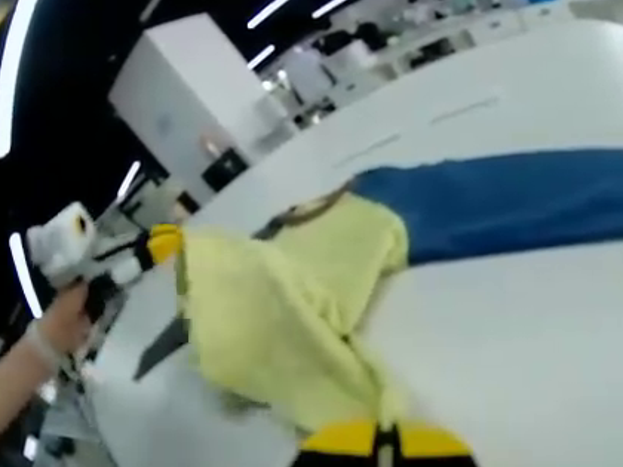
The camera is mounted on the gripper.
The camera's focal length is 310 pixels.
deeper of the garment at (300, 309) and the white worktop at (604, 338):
the garment
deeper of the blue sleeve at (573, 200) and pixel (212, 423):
pixel (212, 423)
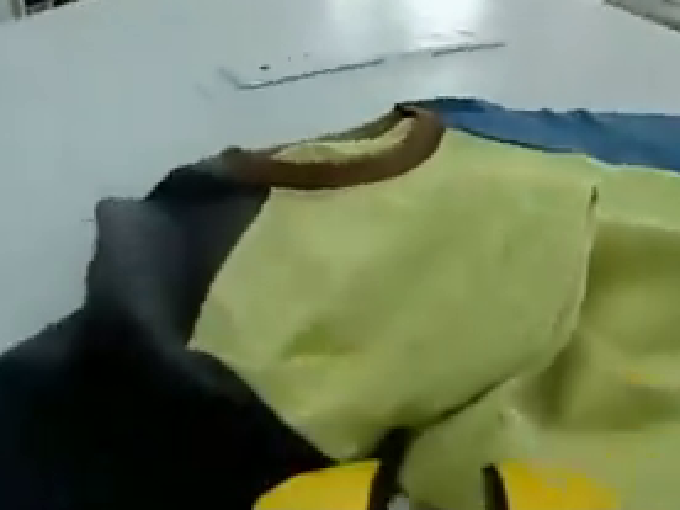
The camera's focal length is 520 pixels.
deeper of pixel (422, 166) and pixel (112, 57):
pixel (112, 57)
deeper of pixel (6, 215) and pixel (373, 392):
pixel (6, 215)
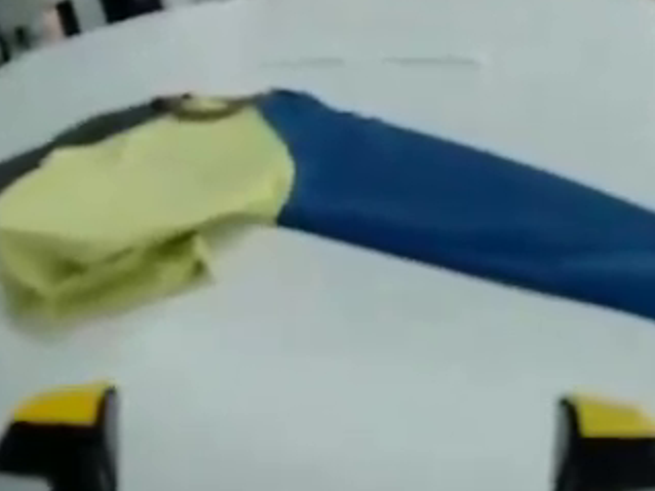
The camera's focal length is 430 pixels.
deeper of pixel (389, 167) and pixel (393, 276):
pixel (389, 167)
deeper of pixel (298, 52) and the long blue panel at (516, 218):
pixel (298, 52)
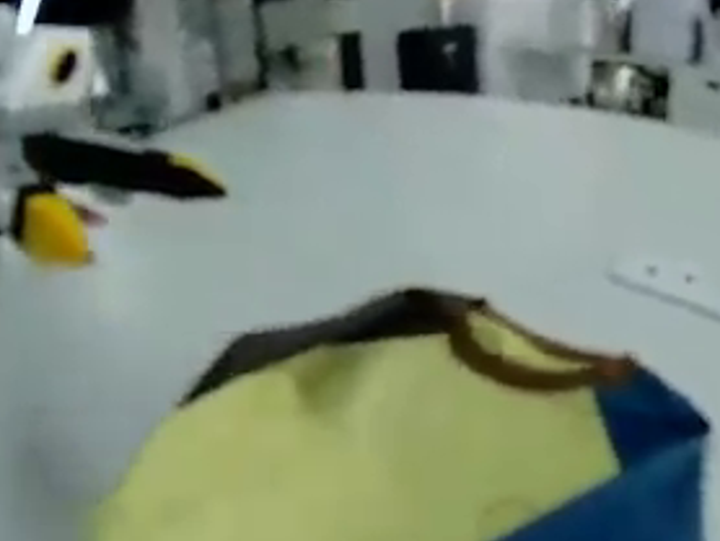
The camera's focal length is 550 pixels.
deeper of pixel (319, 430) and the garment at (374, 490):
pixel (319, 430)
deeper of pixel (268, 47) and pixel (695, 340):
pixel (268, 47)
